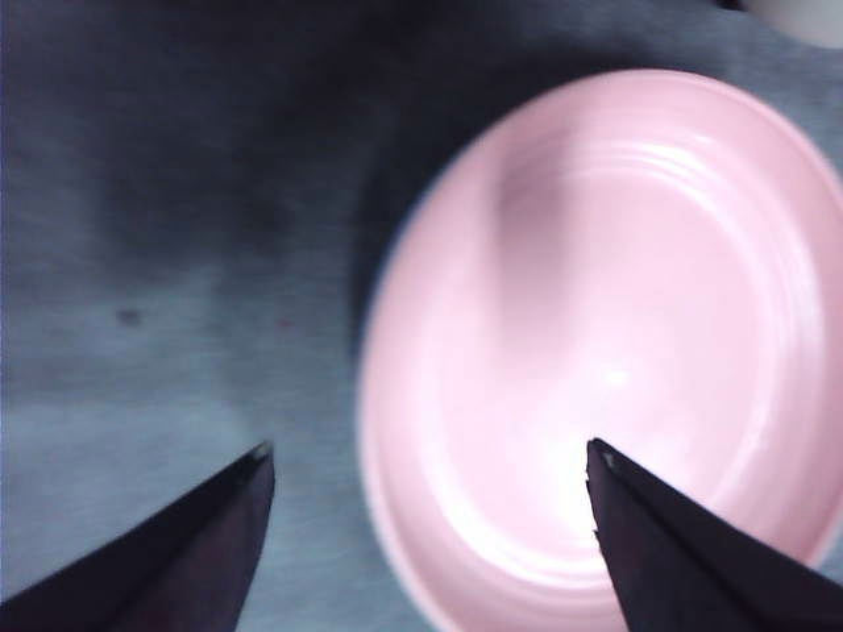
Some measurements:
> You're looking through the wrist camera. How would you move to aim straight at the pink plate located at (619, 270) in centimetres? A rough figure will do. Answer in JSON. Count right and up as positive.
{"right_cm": 7, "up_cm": 1}
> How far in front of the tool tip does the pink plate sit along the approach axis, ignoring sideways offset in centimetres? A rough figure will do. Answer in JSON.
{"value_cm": 10}
